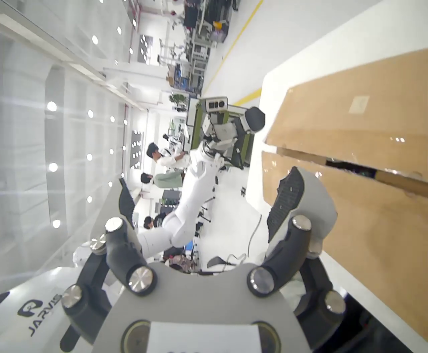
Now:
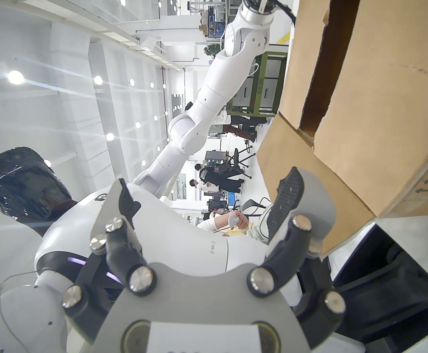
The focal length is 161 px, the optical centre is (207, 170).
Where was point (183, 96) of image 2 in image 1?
[144, 134]
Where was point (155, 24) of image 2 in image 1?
[124, 67]
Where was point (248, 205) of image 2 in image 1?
[215, 261]
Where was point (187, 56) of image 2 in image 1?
[152, 99]
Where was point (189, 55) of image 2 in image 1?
[153, 99]
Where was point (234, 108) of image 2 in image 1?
hidden
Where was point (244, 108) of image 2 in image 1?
hidden
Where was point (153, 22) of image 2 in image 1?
[122, 65]
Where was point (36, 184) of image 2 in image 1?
out of view
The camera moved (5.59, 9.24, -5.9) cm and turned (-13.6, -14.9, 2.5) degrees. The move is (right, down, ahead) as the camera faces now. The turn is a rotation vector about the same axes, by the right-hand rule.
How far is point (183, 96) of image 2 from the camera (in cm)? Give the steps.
Match in image 1: (144, 134)
Lens distortion: small
Corrected for the turn = (144, 134) rotated by (13.6, 14.9, -2.5) degrees = (183, 97)
Disparity in y = 97 - 96 = 1 px, too small to triangulate
Estimated depth ≈ 671.4 cm
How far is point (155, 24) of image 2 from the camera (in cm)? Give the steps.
Match in image 1: (124, 67)
Lens distortion: too large to triangulate
Estimated depth ≈ 498.8 cm
